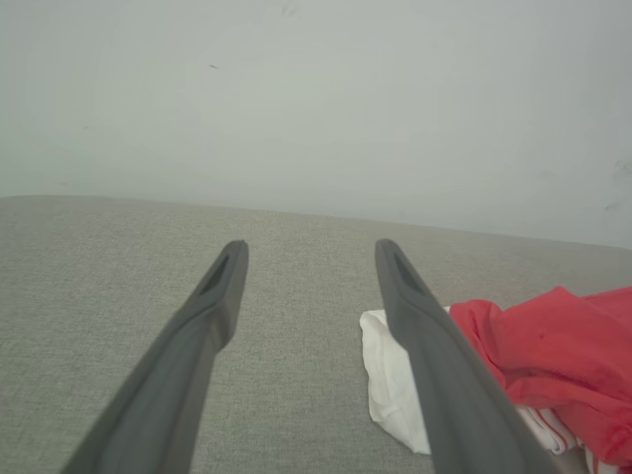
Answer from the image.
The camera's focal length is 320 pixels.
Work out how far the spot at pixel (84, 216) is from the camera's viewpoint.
about 14.7 inches
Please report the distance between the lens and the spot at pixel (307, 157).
about 22.9 inches
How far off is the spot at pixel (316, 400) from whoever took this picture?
about 8.4 inches
